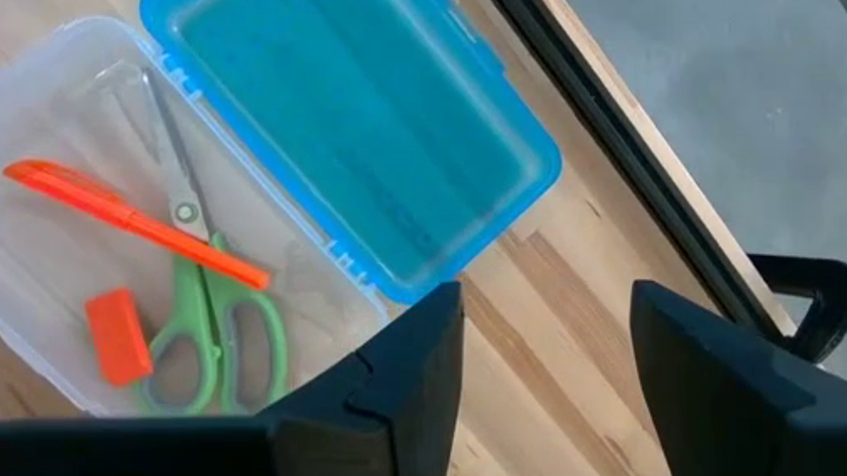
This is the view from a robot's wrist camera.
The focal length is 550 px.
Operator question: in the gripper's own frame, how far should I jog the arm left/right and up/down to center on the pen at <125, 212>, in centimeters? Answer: It's 20.6 cm left and 4.3 cm down.
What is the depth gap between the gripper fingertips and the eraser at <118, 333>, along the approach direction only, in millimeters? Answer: Looks like 144 mm.
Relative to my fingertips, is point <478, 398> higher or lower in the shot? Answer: Point <478, 398> is lower in the shot.
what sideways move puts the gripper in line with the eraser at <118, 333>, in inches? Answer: Looks like 8.3 in left.
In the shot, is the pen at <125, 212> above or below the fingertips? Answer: In the shot, the pen at <125, 212> is above the fingertips.
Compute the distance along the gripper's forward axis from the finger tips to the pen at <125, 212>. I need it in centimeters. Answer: About 16.4 cm.
